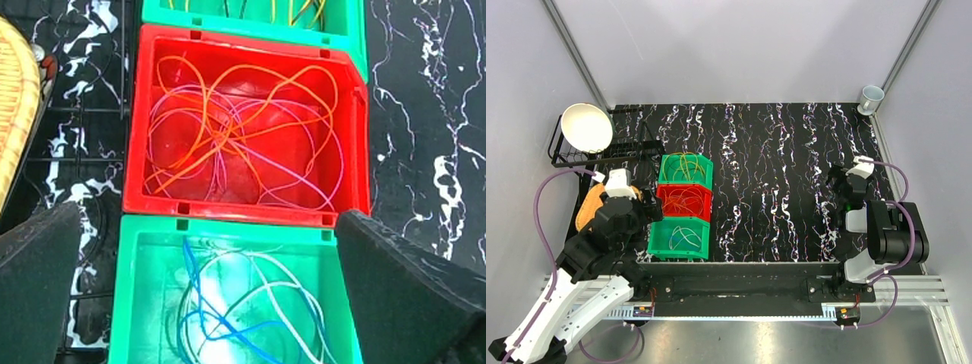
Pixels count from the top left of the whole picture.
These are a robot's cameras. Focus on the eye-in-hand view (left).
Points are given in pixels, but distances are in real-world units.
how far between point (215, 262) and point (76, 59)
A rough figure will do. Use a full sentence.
The actual distance between point (215, 262) and point (76, 59) is close to 0.19 m.
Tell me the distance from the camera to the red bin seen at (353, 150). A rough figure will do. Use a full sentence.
The red bin seen at (353, 150) lies at roughly 0.36 m from the camera.
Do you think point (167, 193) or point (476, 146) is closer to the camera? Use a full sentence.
From the camera's viewpoint, the closer of point (167, 193) and point (476, 146) is point (167, 193).
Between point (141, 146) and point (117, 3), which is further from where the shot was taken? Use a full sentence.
Given point (117, 3) and point (141, 146), the farther one from the lens is point (117, 3).
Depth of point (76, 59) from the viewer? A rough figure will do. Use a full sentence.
In this image, the depth of point (76, 59) is roughly 0.37 m.
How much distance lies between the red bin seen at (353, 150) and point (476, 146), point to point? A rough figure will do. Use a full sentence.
Measured point to point, the red bin seen at (353, 150) and point (476, 146) are 0.15 m apart.
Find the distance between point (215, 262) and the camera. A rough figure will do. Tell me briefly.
The camera depth at point (215, 262) is 0.36 m.
